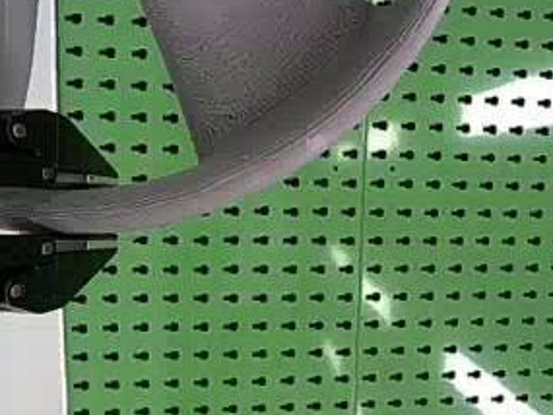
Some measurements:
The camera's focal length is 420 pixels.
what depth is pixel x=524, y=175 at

28.8in

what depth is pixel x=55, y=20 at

25.4in

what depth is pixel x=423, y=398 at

29.5in

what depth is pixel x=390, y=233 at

28.5in

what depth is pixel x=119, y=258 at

27.2in

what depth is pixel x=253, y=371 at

28.4in

